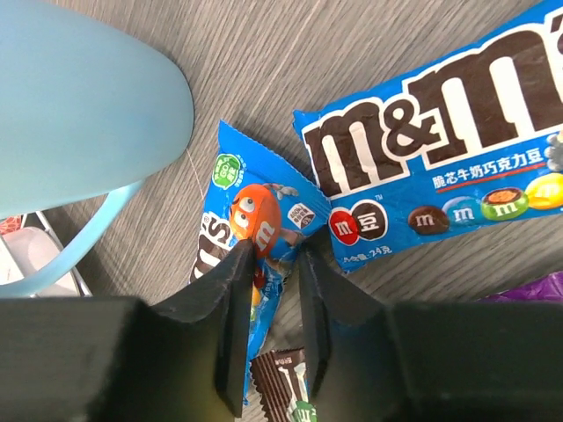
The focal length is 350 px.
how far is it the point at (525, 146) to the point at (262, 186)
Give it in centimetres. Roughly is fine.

9 cm

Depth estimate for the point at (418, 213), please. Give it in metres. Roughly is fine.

0.10 m

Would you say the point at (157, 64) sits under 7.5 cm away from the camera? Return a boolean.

false

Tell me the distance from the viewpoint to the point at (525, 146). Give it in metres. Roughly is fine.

0.08 m

